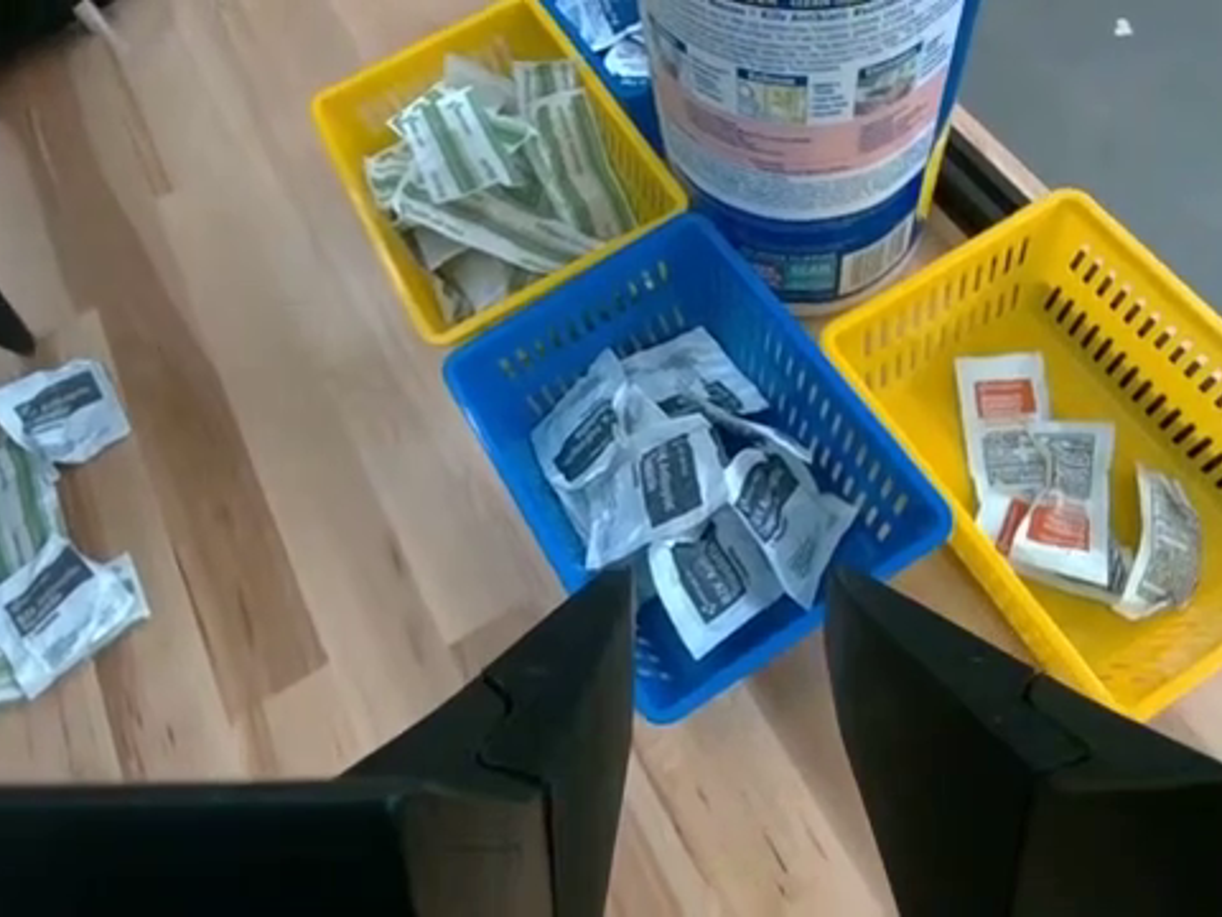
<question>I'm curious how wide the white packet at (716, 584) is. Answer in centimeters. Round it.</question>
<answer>roughly 4 centimetres</answer>
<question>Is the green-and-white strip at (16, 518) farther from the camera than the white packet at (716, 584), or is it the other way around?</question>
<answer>the green-and-white strip</answer>
